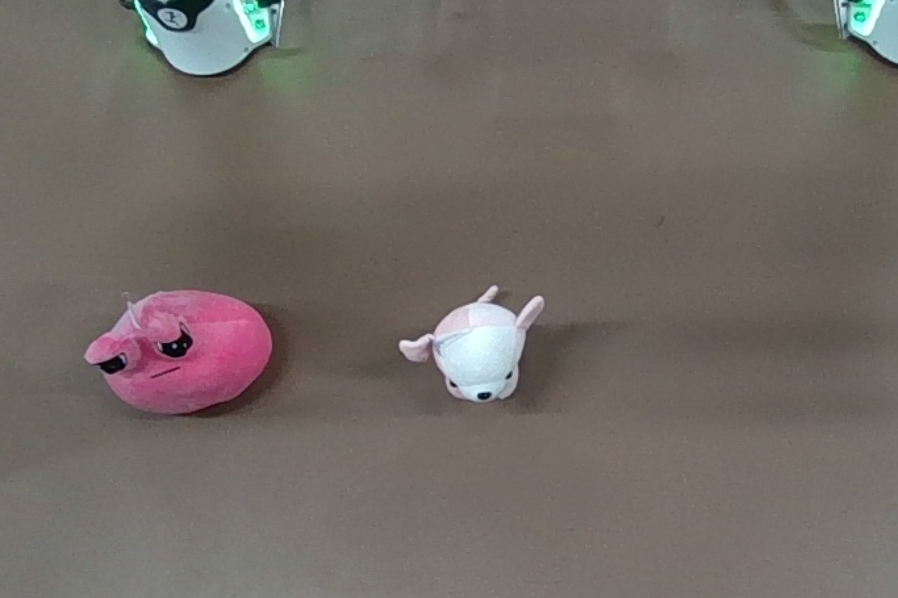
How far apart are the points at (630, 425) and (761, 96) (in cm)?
53.6
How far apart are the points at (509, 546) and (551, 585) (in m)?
0.07
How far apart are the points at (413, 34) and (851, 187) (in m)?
0.68
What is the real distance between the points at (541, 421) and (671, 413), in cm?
16.5
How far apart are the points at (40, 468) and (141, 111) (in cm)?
53.3
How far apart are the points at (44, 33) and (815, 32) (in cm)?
118.0
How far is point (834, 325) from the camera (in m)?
1.14
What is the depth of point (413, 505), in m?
1.07
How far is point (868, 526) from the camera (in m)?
1.04
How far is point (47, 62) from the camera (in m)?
1.31
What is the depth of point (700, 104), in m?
1.27
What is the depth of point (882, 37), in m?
1.27
